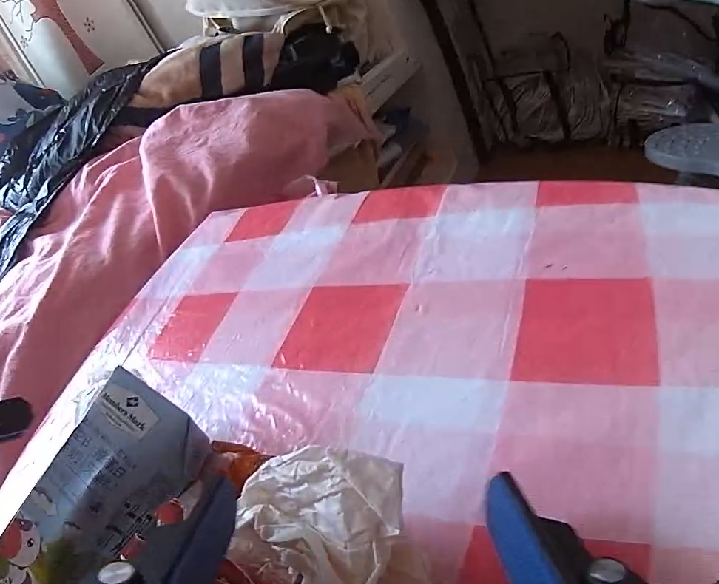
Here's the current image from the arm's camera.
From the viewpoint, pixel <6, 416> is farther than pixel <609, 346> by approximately 29 millimeters.
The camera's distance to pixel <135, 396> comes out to 160 millimeters.
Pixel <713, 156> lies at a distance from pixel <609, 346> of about 718 millimeters.
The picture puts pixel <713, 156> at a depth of 581 millimeters.
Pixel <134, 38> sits 1048 millimeters from the camera.
